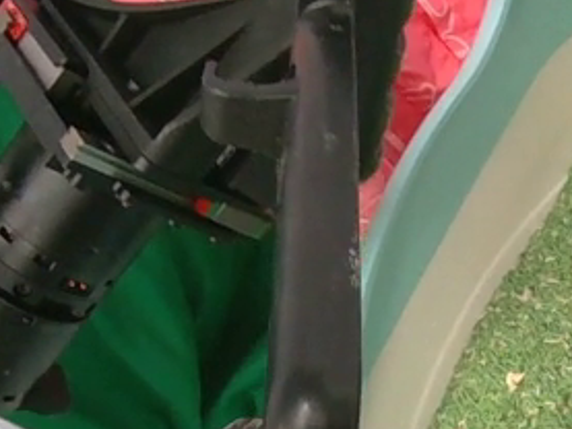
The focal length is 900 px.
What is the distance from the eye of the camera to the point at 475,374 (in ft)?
1.67

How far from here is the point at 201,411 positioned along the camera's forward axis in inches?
26.24

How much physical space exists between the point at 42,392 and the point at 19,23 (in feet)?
0.46

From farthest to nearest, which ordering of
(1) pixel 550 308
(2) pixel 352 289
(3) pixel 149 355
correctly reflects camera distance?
(3) pixel 149 355, (1) pixel 550 308, (2) pixel 352 289

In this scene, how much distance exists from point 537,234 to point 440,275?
7.6cm

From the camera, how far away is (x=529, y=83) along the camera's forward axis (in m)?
0.53

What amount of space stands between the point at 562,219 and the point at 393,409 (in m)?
0.16

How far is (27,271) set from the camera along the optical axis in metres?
0.33

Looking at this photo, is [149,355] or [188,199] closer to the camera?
[188,199]

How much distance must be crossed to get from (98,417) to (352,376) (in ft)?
1.68

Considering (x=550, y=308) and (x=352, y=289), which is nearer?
(x=352, y=289)

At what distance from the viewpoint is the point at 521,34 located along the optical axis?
1.644 ft

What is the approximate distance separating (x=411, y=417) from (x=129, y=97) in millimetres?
280

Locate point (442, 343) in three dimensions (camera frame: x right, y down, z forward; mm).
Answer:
(93, 76, 519)

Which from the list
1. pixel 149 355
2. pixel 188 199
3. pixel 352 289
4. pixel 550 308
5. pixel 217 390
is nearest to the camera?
pixel 352 289

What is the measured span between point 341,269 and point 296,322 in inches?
0.49

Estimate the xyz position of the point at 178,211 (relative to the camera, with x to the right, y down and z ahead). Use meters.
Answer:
(-0.033, 0.000, 0.305)

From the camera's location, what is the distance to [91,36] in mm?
328

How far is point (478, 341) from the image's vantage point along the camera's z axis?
20.47 inches

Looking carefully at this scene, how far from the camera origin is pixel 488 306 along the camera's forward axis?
0.53 metres

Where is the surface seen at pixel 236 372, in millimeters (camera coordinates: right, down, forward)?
(-35, 117, 669)

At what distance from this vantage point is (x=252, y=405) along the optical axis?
2.159ft
